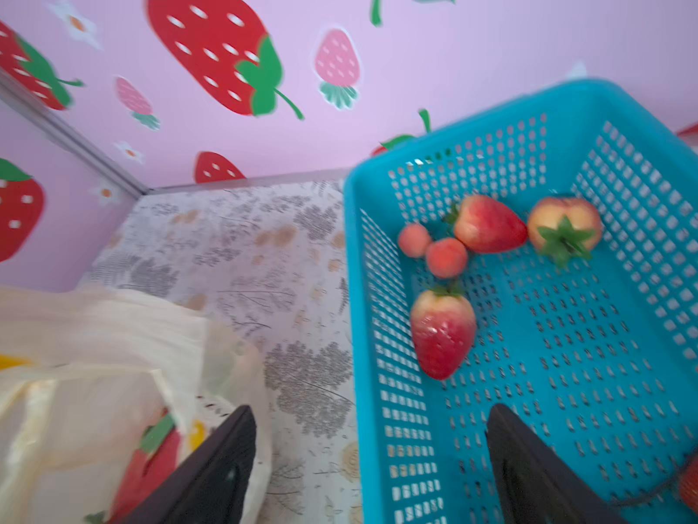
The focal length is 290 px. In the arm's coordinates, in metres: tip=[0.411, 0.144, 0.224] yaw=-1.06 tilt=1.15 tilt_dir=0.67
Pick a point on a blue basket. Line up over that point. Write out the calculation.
Blue basket: pixel (634, 352)
Spot straight below the gripper: (446, 466)
Offset right in the image ≈ 0.164 m
Offset up in the image ≈ 0.068 m
Image right, in the arm's axes = (cos(yaw), sin(yaw)) = (cos(-1.06), sin(-1.06)) = (0.489, -0.872)
Image up, in the arm's axes = (-sin(yaw), cos(yaw)) = (0.872, 0.489)
Move = offset right × image right + offset up × image up = 0.164 × (0.489, -0.872) + 0.068 × (0.872, 0.489) = (0.139, -0.110) m
New position = tip + move = (0.411, 0.144) + (0.139, -0.110) = (0.550, 0.034) m
Length of the move = √(0.139² + (-0.110)²) = 0.177 m
Lined up already (within 0.02 m)? 0.177 ≥ 0.02, so no
